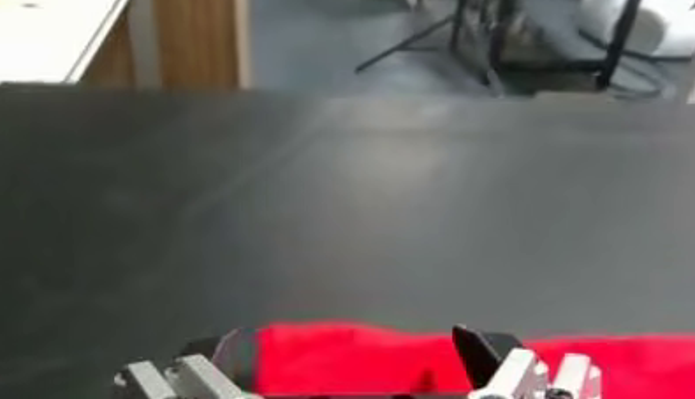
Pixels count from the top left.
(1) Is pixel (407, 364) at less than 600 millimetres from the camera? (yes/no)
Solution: yes
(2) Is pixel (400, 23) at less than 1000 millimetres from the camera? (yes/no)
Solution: no
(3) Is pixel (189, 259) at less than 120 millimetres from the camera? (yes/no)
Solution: no
